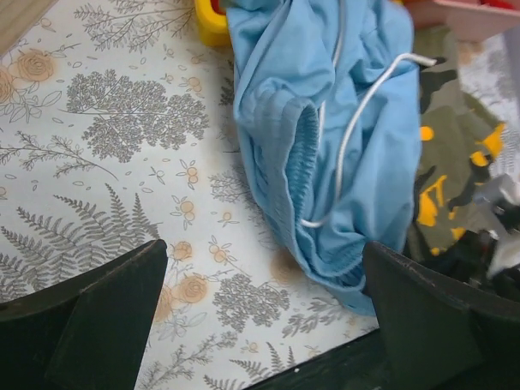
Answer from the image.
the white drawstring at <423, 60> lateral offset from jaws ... Right 18.7 cm.
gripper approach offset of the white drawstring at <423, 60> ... 31.3 cm.
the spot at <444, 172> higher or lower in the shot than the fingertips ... Higher.
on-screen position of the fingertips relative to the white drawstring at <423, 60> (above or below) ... Below.
